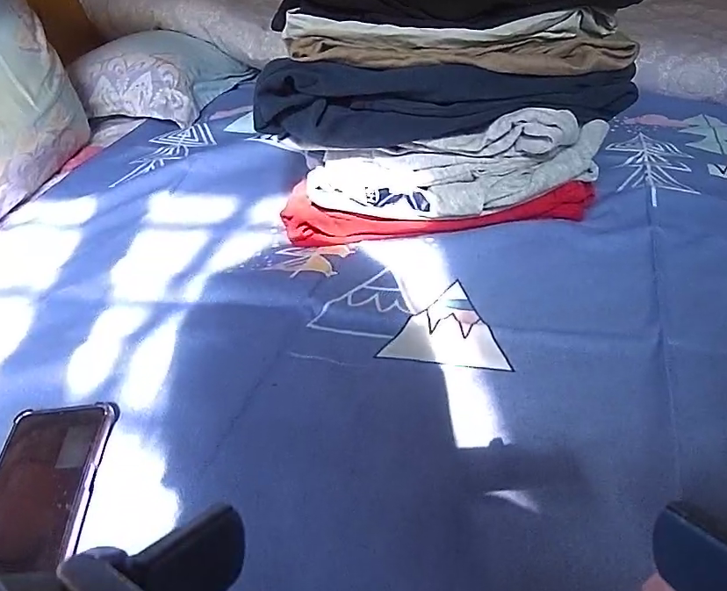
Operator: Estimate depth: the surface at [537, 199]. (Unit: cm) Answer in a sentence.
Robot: The camera depth at the surface at [537, 199] is 54.7 centimetres.
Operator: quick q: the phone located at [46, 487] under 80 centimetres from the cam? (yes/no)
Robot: Yes
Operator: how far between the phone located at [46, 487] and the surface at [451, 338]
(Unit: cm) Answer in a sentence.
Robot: Going straight from the phone located at [46, 487] to the surface at [451, 338] covers 27.4 centimetres.
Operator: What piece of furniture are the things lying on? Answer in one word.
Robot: Bed
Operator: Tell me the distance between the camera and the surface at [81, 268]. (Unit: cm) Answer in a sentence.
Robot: Measured from the camera, the surface at [81, 268] is 57.9 centimetres away.
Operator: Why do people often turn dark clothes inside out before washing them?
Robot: It helps keep the outer side from fading and wearing.
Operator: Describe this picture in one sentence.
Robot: A stack of folded clothes and a phone rest on a blue patterned sheet in patchy sunlight, with pillows at the upper left and dark gripper tips at the bottom edge.
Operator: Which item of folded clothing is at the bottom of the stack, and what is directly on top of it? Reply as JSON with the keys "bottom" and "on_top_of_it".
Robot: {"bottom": "red garment", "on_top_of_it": "light grey garment"}
